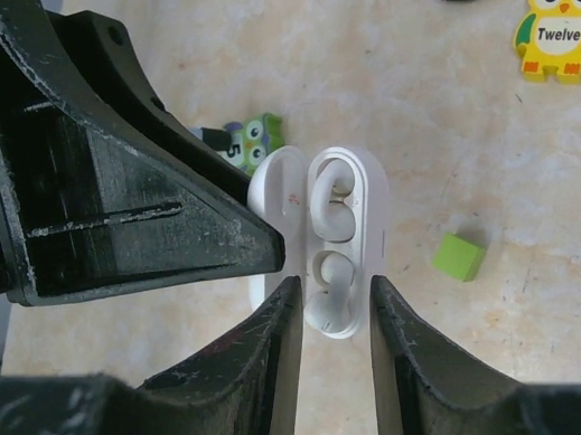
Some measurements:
object width the green cube (centimeters): 2.8
measured distance the green cube @ (459, 254) to the white earbud @ (330, 214) (centimeters): 17.9
camera-to-owl block @ (561, 32) distance (centimeters): 30.6
